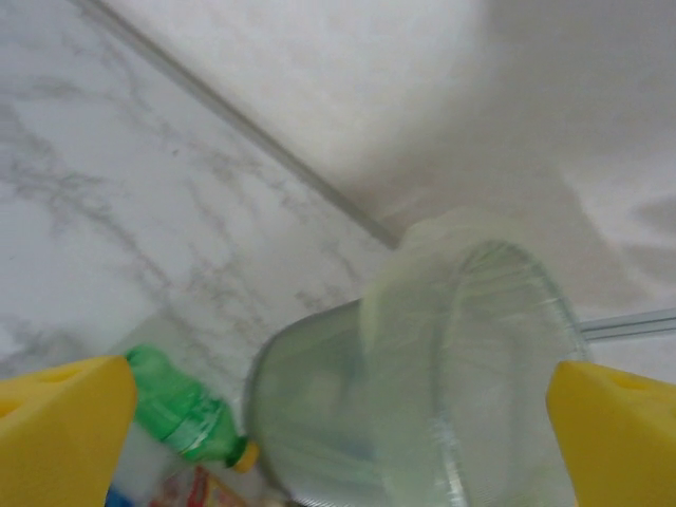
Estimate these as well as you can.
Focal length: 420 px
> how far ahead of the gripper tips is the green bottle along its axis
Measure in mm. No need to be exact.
171
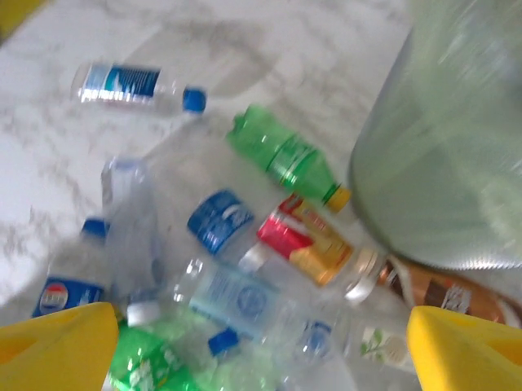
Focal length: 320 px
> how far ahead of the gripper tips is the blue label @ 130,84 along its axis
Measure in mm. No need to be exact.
334
